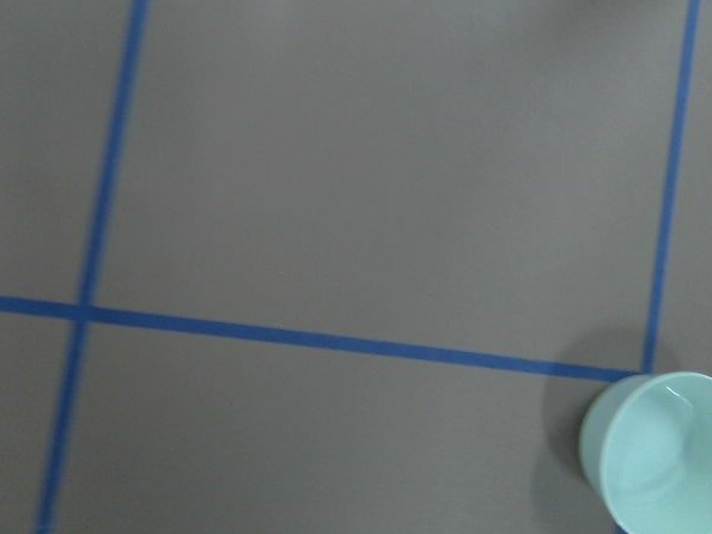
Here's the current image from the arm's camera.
(1) How far back from the lens is pixel x=417, y=486? In centimeters, please. A rough figure will do.
Solution: about 39 cm
(2) Give me the depth of pixel x=171, y=498. In centimeters, please. A rough figure will do.
Solution: about 37 cm
(3) Find the distance between pixel x=32, y=332 and pixel x=417, y=486. In centimeters, please. A rough figure will do.
Solution: about 28 cm
(4) I'd like the distance from the camera to pixel x=303, y=380. In centimeters, please. A rough figure will do.
Solution: about 38 cm
(5) Pixel x=260, y=468 from pixel x=476, y=398, distance? In centimeters, please. A rough figure will do.
Solution: about 16 cm
(6) What's the camera depth reading for pixel x=534, y=337? In centimeters, please. A rough figure will do.
Solution: about 41 cm
